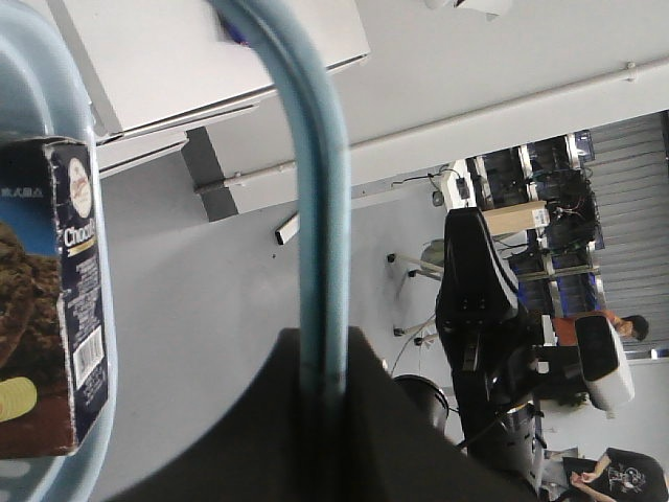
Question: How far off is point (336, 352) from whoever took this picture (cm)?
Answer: The depth is 9.5 cm.

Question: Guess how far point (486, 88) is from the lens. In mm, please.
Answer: That's 1263 mm.

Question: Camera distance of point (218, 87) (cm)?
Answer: About 60.2 cm.

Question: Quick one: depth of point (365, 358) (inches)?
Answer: 3.8 in or so.

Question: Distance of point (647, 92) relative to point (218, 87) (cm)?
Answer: approx 103.2 cm

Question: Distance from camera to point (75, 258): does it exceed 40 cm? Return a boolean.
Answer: false

